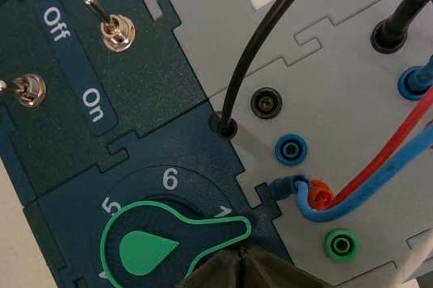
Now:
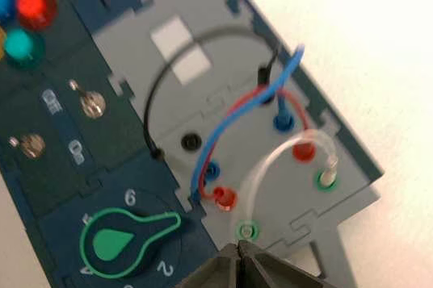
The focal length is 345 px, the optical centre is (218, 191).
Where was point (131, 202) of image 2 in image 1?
[171, 186]
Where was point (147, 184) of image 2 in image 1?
[196, 161]
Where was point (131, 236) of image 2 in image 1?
[174, 244]
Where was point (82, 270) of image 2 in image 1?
[101, 274]
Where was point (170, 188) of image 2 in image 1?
[231, 171]
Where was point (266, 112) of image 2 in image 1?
[390, 63]
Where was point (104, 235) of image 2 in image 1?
[135, 238]
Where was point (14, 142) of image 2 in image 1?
[2, 84]
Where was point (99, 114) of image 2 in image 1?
[125, 45]
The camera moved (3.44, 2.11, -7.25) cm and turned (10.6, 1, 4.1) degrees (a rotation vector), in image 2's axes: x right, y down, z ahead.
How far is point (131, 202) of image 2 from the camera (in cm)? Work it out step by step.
Match in image 1: (171, 186)
Lens distortion: small
With the camera's turn undone = (171, 186) rotated by (-10.6, -1, -4.1) degrees = (166, 254)
Disparity in y = 254 − 202 = 52 px
Pixels from centre = 254 − 191 = 63 px
Depth = (focal length × move down − pixels from centre × move ahead) ÷ disparity = (345 × 2.11 − 63 × (-7.25)) ÷ 52 = (727.95 − (-456.75)) ÷ 52 = 1184.7 ÷ 52 = 22.8 cm
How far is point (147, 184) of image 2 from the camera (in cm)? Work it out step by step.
Match in image 1: (196, 161)
Lens distortion: small
With the camera's turn undone = (196, 161) rotated by (-10.6, -1, -4.1) degrees = (190, 227)
Disparity in x = 190 − 147 = 43 px
Pixels from centre = 190 − 218 = -28 px
Depth = (focal length × move right − pixels from centre × move ahead) ÷ disparity = (345 × 3.44 − (-28) × (-7.25)) ÷ 43 = (1186.8 − 203) ÷ 43 = 983.8 ÷ 43 = 22.9 cm
